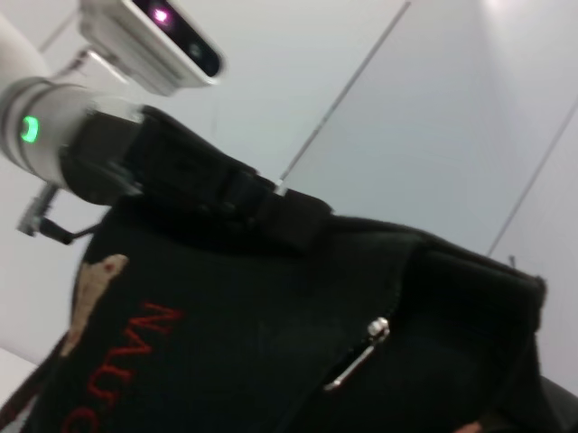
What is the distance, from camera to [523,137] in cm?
72.5

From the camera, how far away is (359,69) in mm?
915

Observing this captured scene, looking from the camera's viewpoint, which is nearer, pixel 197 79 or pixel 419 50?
pixel 197 79

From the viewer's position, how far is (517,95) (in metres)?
0.76

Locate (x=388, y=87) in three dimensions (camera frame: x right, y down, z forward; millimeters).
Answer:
(147, -206, 863)

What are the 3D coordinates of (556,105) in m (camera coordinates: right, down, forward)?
(0.345, -0.149, 0.729)

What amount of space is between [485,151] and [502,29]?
0.21m

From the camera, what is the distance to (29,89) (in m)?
0.28

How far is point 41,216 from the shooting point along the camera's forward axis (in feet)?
0.91

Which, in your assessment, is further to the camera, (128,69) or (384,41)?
(384,41)

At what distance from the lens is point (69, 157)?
239 millimetres

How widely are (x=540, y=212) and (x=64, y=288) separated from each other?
2.066 feet

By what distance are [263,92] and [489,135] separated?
336 mm

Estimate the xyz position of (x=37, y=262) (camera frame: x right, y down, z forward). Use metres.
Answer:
(-0.340, 0.059, 0.728)

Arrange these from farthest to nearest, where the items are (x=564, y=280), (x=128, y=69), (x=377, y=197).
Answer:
(x=377, y=197), (x=564, y=280), (x=128, y=69)

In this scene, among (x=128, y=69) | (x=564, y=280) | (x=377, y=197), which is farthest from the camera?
(x=377, y=197)

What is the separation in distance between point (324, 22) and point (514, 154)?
362 mm

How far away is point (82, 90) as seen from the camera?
26.9cm

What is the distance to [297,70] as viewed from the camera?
86.6cm

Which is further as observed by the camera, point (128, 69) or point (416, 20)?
point (416, 20)

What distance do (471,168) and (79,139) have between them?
59.8 cm

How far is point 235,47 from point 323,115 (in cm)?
19.3

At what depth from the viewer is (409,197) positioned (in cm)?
75.7
